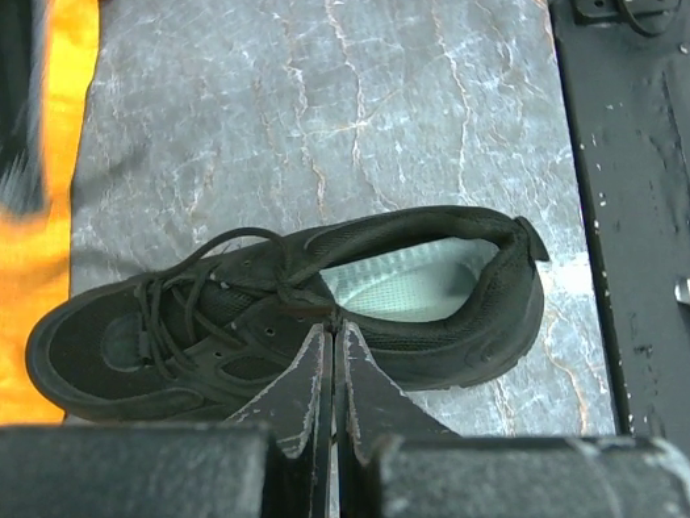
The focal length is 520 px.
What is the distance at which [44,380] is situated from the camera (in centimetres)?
26.6

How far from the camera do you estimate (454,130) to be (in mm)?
348

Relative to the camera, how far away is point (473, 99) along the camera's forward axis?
353mm

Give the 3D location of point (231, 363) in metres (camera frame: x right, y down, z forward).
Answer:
(-0.052, 0.048, 0.235)

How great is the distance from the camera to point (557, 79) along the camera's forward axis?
13.87 inches

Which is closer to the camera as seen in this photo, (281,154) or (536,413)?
(536,413)

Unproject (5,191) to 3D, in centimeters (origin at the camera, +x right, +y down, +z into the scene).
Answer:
(-10.7, -2.1, 16.1)

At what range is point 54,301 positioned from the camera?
333 millimetres

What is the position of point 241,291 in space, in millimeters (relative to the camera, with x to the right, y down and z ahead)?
(-45, 14, 222)

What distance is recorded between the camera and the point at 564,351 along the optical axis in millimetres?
304

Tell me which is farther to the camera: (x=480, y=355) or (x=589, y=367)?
(x=589, y=367)

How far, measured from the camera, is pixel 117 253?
345mm

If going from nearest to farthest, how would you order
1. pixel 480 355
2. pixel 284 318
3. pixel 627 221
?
pixel 284 318, pixel 480 355, pixel 627 221

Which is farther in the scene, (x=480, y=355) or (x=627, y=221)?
(x=627, y=221)

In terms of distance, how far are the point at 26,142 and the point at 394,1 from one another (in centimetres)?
29.8

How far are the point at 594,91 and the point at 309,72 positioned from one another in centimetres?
19.5

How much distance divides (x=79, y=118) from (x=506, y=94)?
0.995ft

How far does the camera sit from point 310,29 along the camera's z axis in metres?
0.380

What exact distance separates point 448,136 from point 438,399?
0.171 m

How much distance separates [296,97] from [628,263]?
24.3 cm

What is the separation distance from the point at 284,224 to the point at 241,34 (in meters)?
0.154

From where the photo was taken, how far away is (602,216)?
0.324m

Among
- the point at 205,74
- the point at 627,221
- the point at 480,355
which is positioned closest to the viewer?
the point at 480,355
